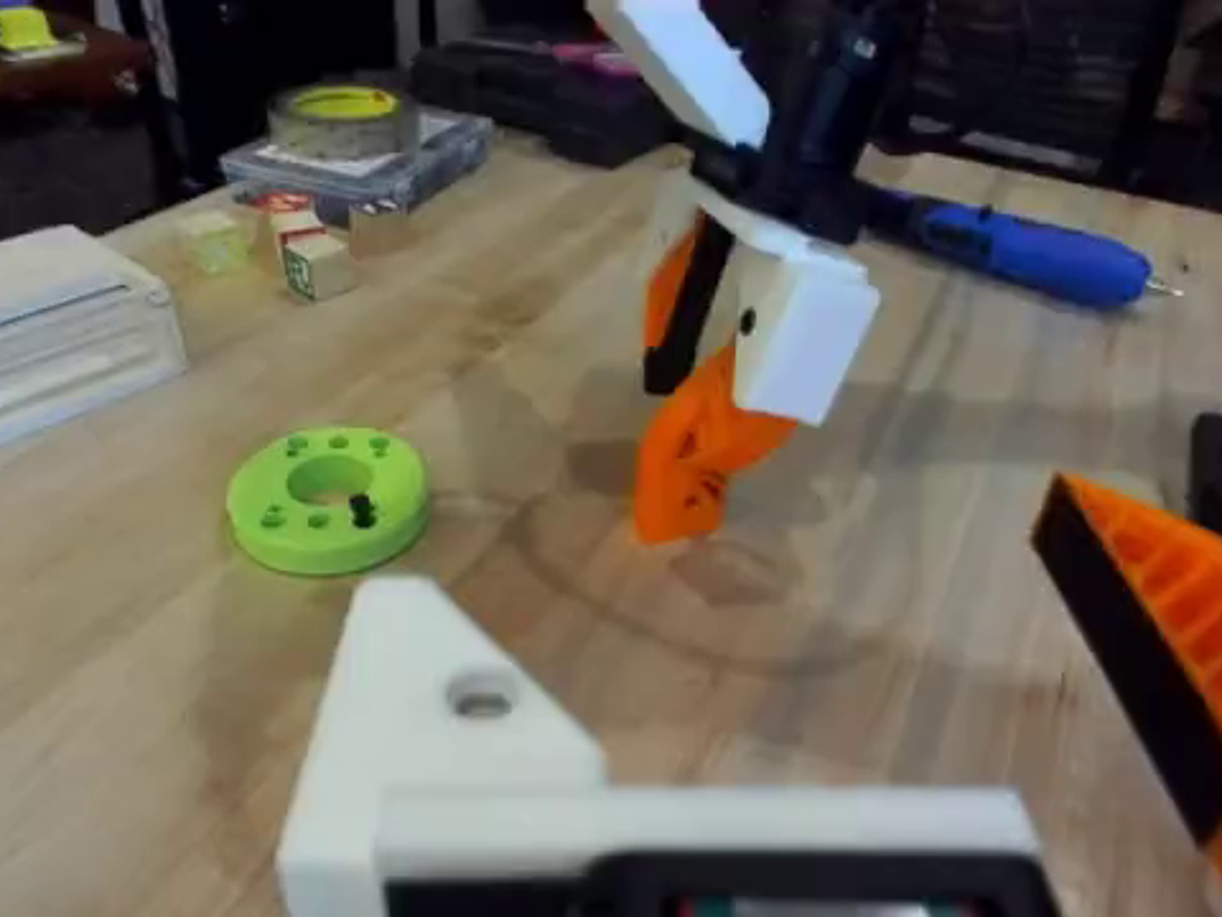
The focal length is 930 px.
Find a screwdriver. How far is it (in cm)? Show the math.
Pixel: (1062, 263)
Edge pixels: (1014, 281), (1030, 219)
Span in pixels = √((1030 - 1014)² + (281 - 219)²) = 64 px
Physical span ≈ 4.4 cm
Distance from the camera = focal length · physical span / span in pixels = 930 · 4.4 / 64 = 63.9 cm
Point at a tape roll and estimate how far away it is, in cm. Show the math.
Pixel: (334, 123)
Edge pixels: (271, 122), (416, 122)
Span in pixels = 416 - 271 = 145 px
Physical span ≈ 10.6 cm
Distance from the camera = focal length · physical span / span in pixels = 930 · 10.6 / 145 = 68.0 cm
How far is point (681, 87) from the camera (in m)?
0.31
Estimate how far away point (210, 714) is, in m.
0.34
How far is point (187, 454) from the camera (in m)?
0.46
